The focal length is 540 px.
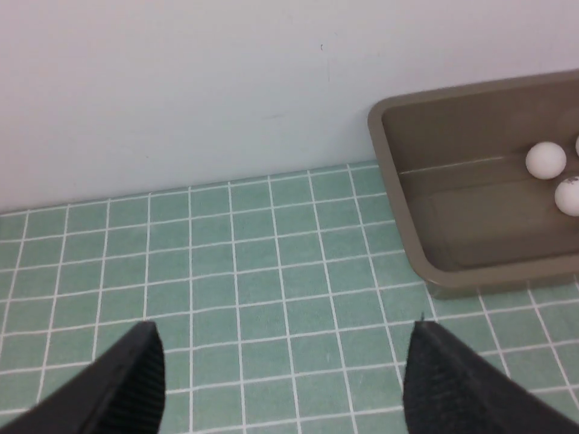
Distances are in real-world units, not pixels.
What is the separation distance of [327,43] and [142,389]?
46.7cm

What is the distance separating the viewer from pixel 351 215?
0.607m

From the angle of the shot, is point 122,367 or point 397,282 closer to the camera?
point 122,367

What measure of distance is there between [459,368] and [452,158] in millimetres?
569

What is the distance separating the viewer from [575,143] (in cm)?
64.1

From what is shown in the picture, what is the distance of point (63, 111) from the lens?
54.0cm

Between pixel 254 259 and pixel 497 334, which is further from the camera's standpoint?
pixel 254 259

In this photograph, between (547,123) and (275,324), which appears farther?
(547,123)

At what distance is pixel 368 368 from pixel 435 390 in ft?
1.370

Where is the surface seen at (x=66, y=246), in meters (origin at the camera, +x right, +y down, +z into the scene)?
(-0.247, 0.033, 0.598)

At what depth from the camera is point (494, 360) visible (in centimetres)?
50.0

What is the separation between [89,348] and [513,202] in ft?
1.534

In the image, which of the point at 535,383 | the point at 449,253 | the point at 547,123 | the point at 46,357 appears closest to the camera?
the point at 535,383

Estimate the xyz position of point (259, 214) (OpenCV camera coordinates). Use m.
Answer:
(-0.034, -0.003, 0.613)

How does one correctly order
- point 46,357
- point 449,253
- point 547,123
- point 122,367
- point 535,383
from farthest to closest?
1. point 547,123
2. point 449,253
3. point 46,357
4. point 535,383
5. point 122,367

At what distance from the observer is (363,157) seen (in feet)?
2.142

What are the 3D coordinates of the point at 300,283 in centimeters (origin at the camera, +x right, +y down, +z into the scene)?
(1.1, 6.8, 55.8)

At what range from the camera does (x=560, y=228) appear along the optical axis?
580mm

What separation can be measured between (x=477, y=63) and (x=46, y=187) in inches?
19.26

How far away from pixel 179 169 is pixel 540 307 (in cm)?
40.5

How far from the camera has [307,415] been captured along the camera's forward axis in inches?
18.76

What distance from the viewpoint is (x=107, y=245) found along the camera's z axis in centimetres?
59.7

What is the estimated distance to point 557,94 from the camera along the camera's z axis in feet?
1.929
